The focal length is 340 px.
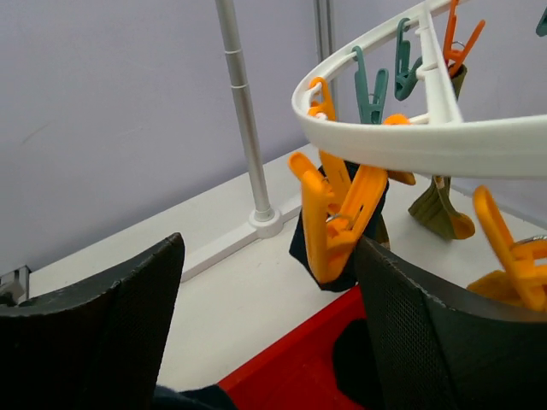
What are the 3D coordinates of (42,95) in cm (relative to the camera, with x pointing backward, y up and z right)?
(-51.7, 17.1, -36.3)

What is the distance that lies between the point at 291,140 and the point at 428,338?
2.470 feet

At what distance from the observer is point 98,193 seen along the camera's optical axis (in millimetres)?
628

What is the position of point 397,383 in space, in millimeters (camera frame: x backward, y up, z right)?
(-101, -55, 37)

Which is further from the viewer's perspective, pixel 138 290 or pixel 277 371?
pixel 277 371

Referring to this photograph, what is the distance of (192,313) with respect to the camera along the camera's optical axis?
1.525 ft

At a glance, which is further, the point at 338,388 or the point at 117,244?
the point at 117,244

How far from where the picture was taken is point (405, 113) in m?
0.64

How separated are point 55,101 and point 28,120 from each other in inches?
1.98

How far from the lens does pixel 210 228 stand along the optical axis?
0.61m

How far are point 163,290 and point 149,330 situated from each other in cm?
1.6

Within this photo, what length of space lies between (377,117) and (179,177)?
19.49 inches

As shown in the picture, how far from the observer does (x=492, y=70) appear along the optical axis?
0.48 metres

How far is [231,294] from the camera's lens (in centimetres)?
48.2

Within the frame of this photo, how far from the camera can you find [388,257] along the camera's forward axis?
0.12 meters

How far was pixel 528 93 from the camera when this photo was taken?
451 millimetres

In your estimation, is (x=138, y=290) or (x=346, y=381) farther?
(x=346, y=381)

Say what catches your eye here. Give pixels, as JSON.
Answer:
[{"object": "navy sock", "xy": [301, 240]}, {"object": "orange clip", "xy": [339, 216]}]
